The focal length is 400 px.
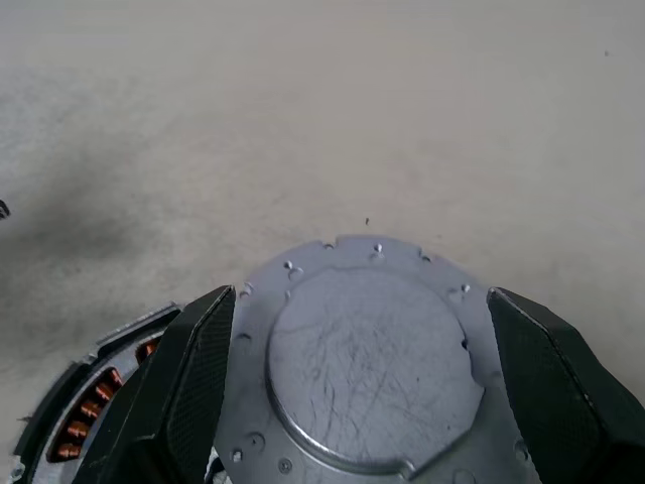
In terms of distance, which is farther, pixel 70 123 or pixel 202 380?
pixel 70 123

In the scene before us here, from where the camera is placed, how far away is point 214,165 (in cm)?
19.2

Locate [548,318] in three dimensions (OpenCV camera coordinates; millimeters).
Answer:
(48, 16, 81)

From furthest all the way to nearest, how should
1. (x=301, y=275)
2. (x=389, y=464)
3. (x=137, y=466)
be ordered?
(x=301, y=275)
(x=389, y=464)
(x=137, y=466)

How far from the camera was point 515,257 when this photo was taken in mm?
137

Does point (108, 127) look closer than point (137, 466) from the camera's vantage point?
No

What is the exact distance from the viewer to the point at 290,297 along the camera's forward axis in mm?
107

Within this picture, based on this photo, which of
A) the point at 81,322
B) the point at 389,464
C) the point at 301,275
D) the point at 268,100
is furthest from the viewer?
the point at 268,100

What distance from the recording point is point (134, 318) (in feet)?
0.475

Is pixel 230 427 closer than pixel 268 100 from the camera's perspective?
Yes

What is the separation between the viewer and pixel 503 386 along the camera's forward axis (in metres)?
0.092

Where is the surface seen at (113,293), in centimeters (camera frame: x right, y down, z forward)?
(-7.9, 2.1, 15.3)

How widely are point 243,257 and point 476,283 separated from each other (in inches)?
3.39

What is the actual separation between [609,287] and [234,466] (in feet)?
0.402

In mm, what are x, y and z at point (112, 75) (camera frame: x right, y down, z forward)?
(-131, -106, 252)

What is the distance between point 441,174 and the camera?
0.166m

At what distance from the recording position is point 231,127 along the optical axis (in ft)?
0.682

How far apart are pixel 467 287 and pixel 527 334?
0.093 feet

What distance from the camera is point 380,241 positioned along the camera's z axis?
0.119 metres

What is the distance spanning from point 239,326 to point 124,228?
0.098m

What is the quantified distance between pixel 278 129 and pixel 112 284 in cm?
10.6

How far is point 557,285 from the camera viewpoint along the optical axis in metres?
0.128
